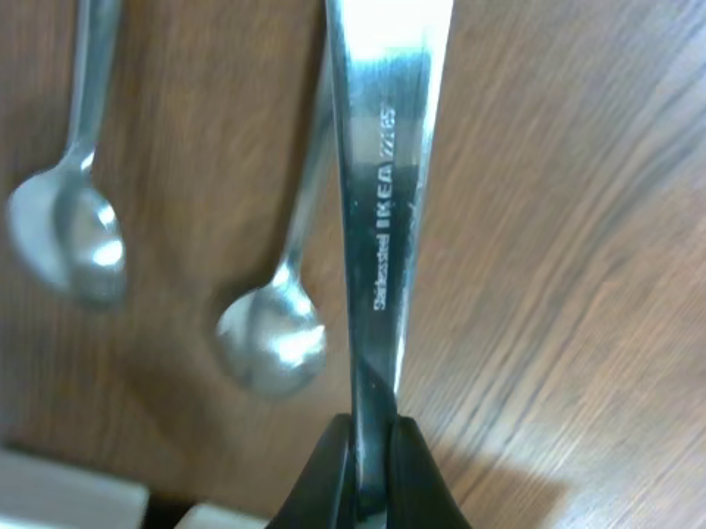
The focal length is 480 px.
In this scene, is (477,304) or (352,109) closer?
(352,109)

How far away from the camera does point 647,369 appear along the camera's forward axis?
183 mm

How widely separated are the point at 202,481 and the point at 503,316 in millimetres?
165

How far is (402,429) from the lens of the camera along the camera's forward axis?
0.08 m

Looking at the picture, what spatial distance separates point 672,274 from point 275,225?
0.14m

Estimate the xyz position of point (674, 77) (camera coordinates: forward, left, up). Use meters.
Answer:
(0.139, -0.097, 0.057)

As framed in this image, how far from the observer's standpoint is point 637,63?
0.14 meters

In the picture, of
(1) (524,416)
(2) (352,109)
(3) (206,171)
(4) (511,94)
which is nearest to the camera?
(2) (352,109)

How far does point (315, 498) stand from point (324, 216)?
11.8cm

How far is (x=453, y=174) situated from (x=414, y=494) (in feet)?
0.38

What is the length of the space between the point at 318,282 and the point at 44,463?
170mm

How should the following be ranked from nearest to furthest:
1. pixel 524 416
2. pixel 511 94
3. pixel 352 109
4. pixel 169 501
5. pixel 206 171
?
pixel 352 109
pixel 511 94
pixel 206 171
pixel 524 416
pixel 169 501

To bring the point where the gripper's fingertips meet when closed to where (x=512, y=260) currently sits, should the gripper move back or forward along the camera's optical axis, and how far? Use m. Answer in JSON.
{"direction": "forward", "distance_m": 0.075}

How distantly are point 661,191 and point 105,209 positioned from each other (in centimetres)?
19.1

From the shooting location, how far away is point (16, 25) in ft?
0.50

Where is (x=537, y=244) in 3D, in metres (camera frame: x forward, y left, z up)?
(0.166, -0.065, 0.007)

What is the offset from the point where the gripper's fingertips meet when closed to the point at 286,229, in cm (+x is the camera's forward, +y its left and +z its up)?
(7.9, 2.7, 4.7)

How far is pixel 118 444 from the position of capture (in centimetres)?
22.9

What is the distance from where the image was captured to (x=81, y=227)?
0.572ft

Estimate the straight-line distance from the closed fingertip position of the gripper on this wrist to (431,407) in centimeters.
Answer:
11.4

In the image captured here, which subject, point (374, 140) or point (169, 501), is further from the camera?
point (169, 501)

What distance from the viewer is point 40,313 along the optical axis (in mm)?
201

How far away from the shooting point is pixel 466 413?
0.658 ft

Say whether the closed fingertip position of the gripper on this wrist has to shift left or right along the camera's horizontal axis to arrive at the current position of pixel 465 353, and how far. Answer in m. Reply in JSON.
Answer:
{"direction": "right", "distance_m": 0.042}

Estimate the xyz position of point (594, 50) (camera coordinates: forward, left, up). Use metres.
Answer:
(0.138, -0.072, 0.064)

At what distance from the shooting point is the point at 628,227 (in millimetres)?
160
